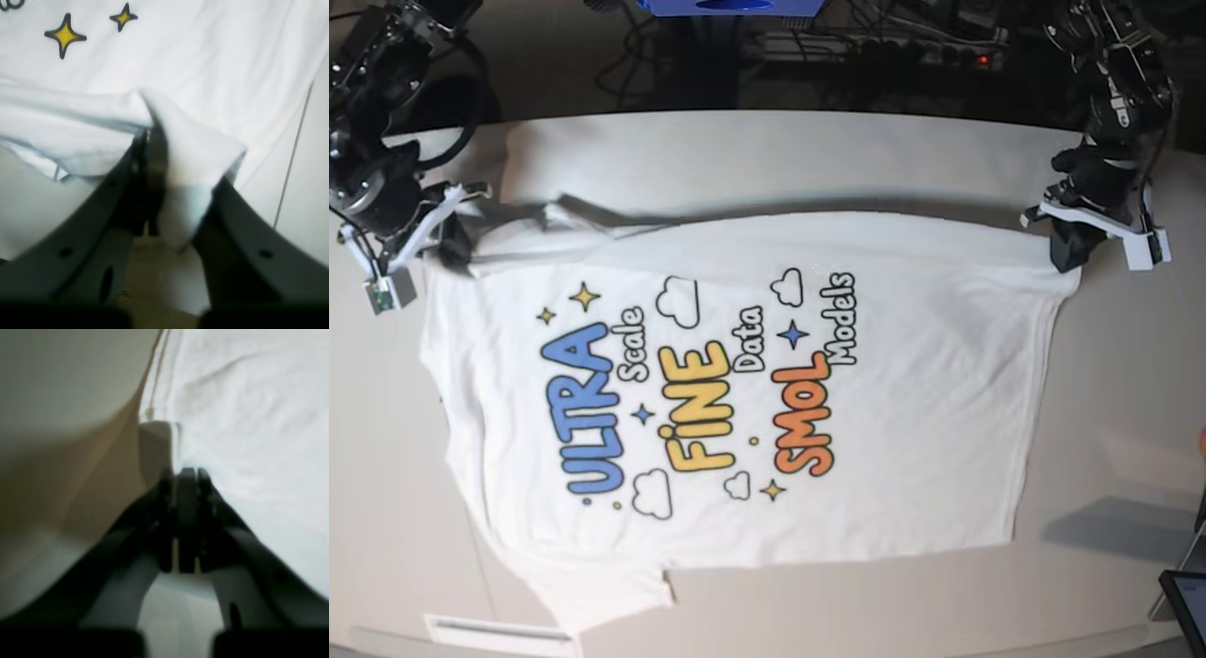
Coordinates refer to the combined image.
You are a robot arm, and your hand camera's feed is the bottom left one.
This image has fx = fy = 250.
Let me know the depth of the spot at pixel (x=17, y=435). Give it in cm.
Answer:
I'd estimate 18.9 centimeters.
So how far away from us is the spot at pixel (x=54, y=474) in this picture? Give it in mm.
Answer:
Somewhere near 188 millimeters.
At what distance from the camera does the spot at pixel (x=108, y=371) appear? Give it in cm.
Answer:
About 21.4 centimeters from the camera.
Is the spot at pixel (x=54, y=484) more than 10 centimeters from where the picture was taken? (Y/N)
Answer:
Y
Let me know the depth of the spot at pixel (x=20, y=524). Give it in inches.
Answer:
The depth is 6.9 inches.
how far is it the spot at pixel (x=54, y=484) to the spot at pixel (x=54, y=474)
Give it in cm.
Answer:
About 0.7 centimeters, straight-line.
